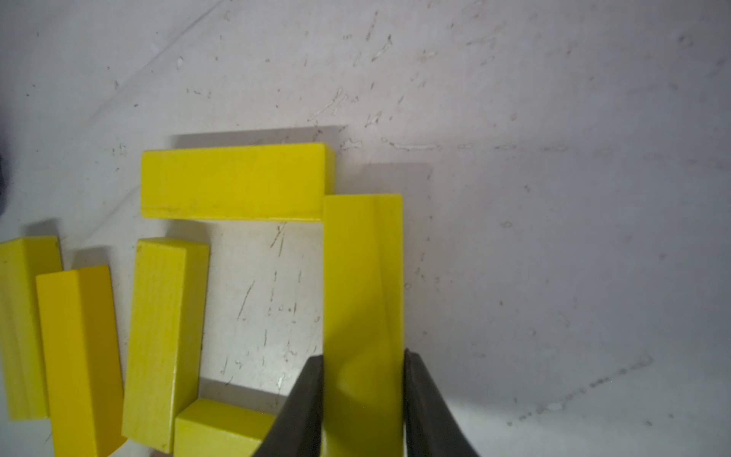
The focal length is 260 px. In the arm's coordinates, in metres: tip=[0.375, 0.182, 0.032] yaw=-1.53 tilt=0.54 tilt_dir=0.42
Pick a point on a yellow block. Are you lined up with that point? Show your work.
Yellow block: pixel (361, 277)
Where the gripper would land: (363, 371)
Gap right in the picture ≈ 0.002 m
Gap up in the picture ≈ 0.034 m
Picture right, in the arm's axes = (cos(yaw), sin(yaw)) = (cos(-1.53), sin(-1.53)) = (0.041, -0.999)
Picture up, in the arm's axes = (-sin(yaw), cos(yaw)) = (0.999, 0.041)
Move = gap right · picture right + gap up · picture up = 0.002 · (0.041, -0.999) + 0.034 · (0.999, 0.041) = (0.034, -0.001) m
Goal = tip + move = (0.375, 0.182) + (0.034, -0.001) = (0.409, 0.181) m
Distance to move = √(0.034² + (-0.001)²) = 0.034 m
Lined up (within 0.02 m)? 0.034 ≥ 0.02, so no
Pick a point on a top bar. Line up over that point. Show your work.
Top bar: pixel (233, 181)
Where the gripper would land: (363, 371)
Gap right in the picture ≈ -0.055 m
Gap up in the picture ≈ 0.067 m
Picture right, in the arm's axes = (cos(yaw), sin(yaw)) = (cos(-1.53), sin(-1.53)) = (0.041, -0.999)
Picture up, in the arm's axes = (-sin(yaw), cos(yaw)) = (0.999, 0.041)
Move = gap right · picture right + gap up · picture up = -0.055 · (0.041, -0.999) + 0.067 · (0.999, 0.041) = (0.065, 0.058) m
Goal = tip + move = (0.375, 0.182) + (0.065, 0.058) = (0.440, 0.240) m
Distance to move = √(0.065² + 0.058²) = 0.087 m
Lined up before the move (within 0.02 m)? 0.087 ≥ 0.02, so no
